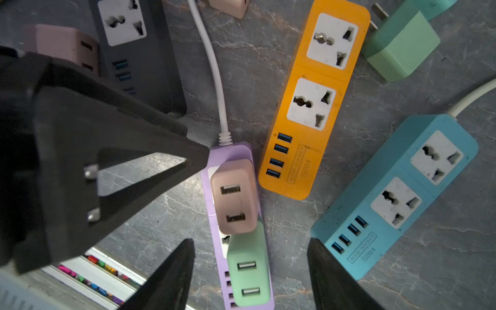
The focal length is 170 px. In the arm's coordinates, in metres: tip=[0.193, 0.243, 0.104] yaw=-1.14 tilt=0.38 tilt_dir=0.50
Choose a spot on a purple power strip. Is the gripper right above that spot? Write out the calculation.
Purple power strip: at (230, 152)
Going straight down, the gripper lands at: (248, 230)
Gap right in the picture ≈ -0.017 m
Gap up in the picture ≈ 0.043 m
Picture right, in the arm's axes = (cos(yaw), sin(yaw)) = (cos(-1.14), sin(-1.14)) = (0.418, -0.909)
Picture up, in the arm's axes = (-sin(yaw), cos(yaw)) = (0.909, 0.418)
Move = gap right * picture right + gap up * picture up = -0.017 * (0.418, -0.909) + 0.043 * (0.909, 0.418) = (0.032, 0.033) m
New position = tip + move = (0.193, 0.243) + (0.032, 0.033) = (0.225, 0.276) m
Distance to move = sqrt(0.032^2 + 0.033^2) = 0.046 m
Lined up (within 0.02 m)? 0.046 >= 0.02, so no
